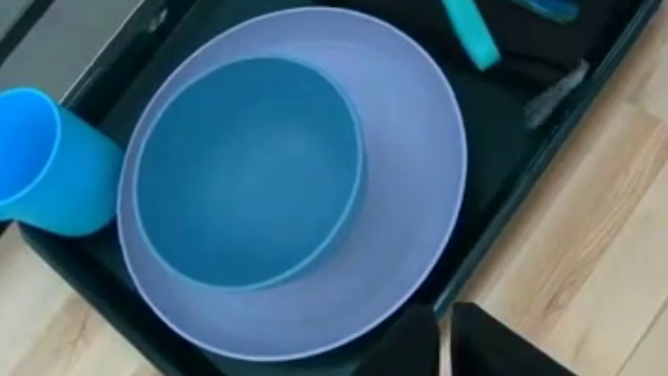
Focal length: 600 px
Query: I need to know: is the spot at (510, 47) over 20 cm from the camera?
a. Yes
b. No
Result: a
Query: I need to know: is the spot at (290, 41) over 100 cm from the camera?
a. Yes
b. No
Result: b
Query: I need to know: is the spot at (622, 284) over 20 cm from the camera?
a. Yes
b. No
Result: a
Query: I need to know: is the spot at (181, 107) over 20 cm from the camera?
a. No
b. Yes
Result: b
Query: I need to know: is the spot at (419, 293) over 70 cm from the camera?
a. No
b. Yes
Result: a
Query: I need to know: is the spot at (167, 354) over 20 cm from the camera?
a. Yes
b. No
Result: a
